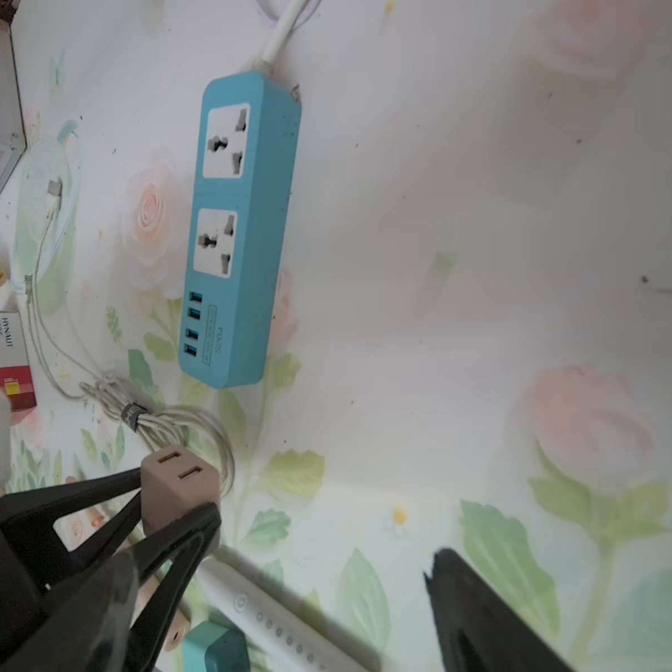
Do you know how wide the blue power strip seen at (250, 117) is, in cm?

6 cm

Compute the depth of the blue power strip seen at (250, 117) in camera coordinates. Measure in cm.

20 cm

